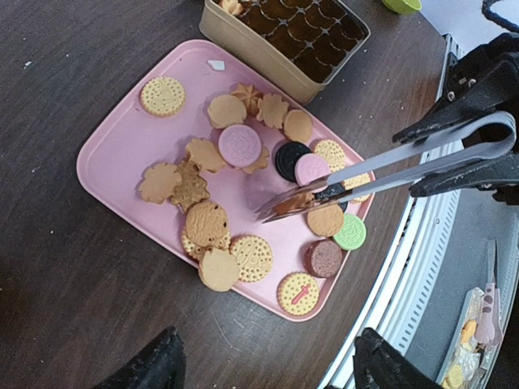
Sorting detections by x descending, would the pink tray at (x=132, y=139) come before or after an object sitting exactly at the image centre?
after
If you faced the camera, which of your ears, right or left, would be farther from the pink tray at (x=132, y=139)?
left
